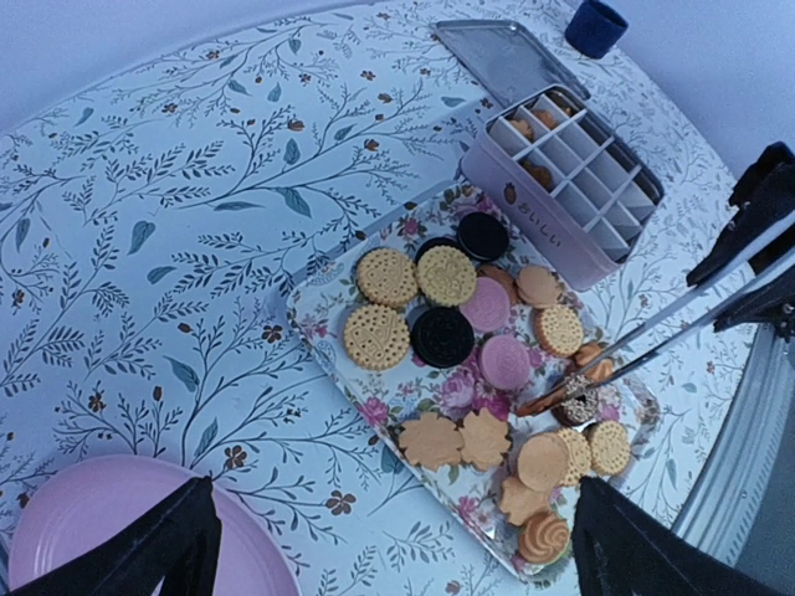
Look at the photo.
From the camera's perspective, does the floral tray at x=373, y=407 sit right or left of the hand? Left
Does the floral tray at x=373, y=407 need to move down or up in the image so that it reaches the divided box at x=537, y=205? Up
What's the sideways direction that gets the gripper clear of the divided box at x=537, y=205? Left
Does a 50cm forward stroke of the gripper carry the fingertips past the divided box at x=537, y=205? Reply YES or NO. YES
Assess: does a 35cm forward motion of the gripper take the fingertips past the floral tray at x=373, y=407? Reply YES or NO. YES
